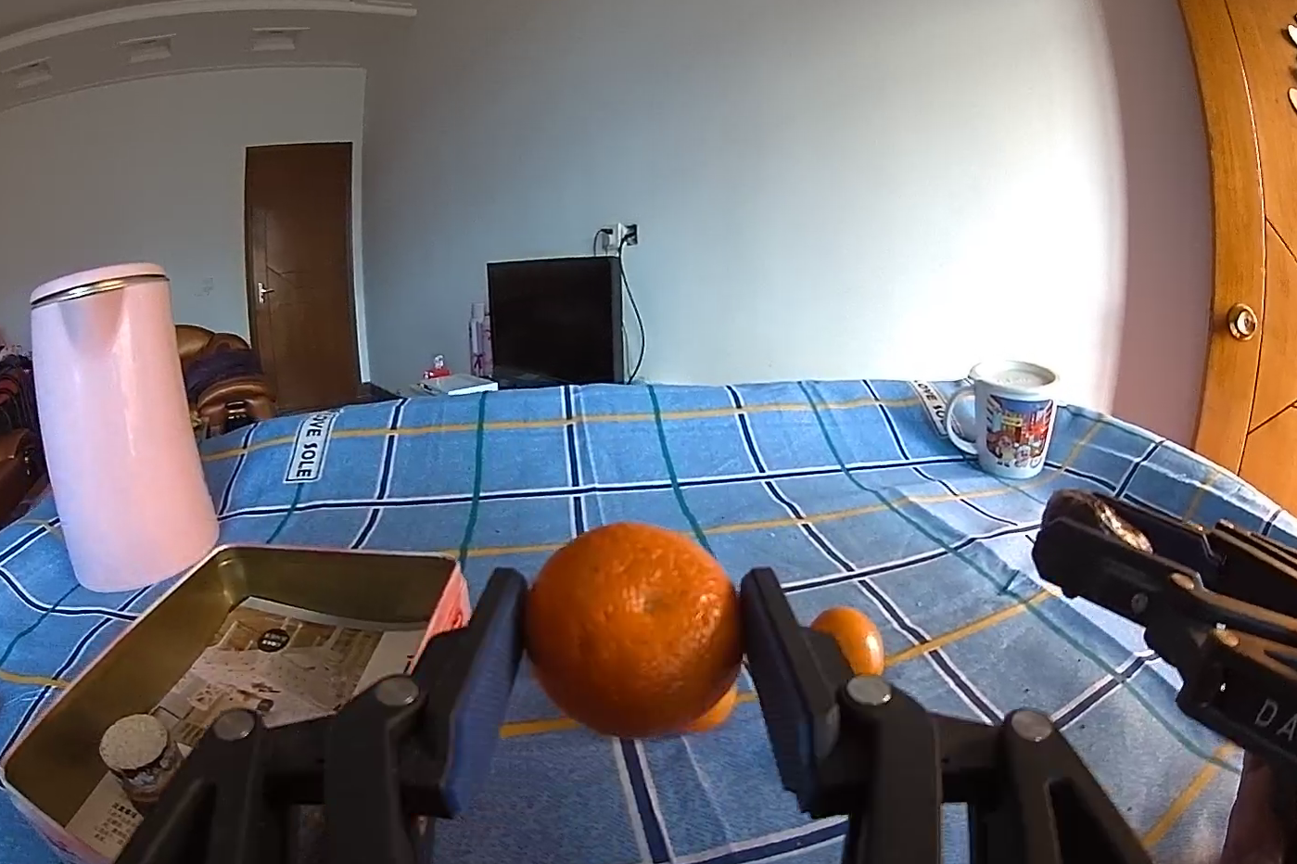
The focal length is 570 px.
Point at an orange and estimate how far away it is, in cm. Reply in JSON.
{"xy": [629, 614], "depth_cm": 10.1}
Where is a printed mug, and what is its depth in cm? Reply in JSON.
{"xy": [1010, 392], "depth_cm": 42.9}
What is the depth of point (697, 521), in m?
0.393
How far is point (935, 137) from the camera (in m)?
1.036
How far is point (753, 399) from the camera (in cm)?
52.9
